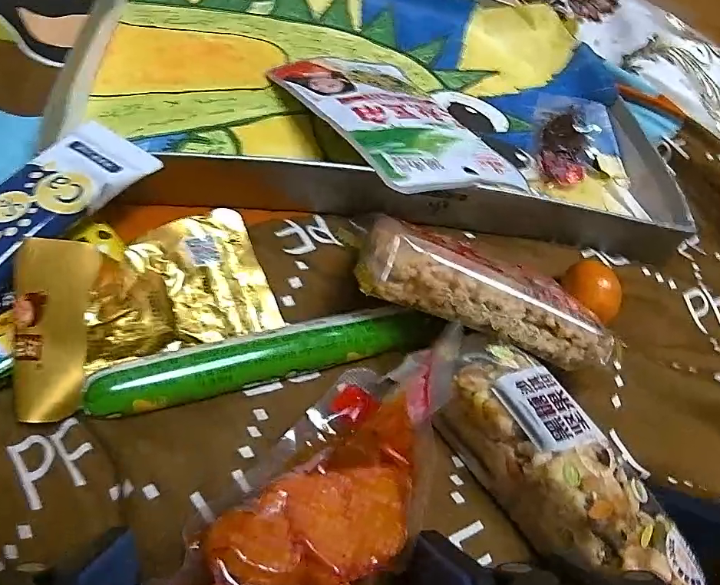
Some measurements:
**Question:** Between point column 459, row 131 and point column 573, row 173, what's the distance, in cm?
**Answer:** It's about 9.0 cm.

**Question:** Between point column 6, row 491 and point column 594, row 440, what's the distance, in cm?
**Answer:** It's about 18.4 cm.

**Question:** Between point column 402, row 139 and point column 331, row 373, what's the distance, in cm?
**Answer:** It's about 12.0 cm.

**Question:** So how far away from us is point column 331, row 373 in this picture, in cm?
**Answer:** It's 20.5 cm away.

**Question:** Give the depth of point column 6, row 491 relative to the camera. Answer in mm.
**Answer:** The depth is 133 mm.

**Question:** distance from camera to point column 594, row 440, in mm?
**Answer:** Point column 594, row 440 sits about 171 mm away.

